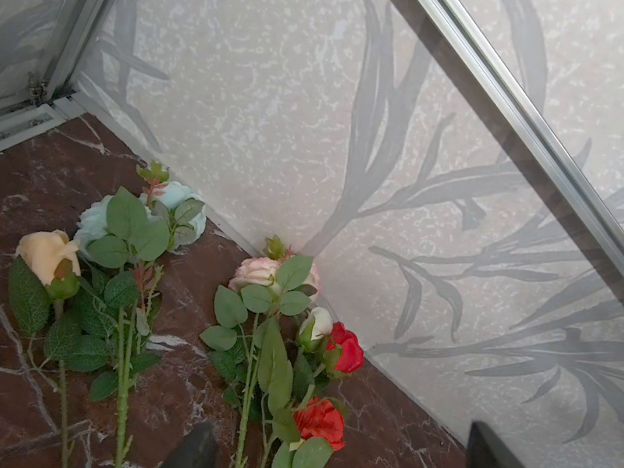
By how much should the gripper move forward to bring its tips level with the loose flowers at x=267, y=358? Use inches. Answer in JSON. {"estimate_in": 10.7}
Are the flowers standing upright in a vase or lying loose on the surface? Lying loose
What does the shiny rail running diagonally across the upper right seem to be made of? It seems to be made of metal, probably aluminum.
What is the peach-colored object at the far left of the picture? An artificial rose
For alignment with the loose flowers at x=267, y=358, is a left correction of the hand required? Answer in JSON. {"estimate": true}
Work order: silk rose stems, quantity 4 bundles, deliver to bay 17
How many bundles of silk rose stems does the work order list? The work order lists 4 bundles.
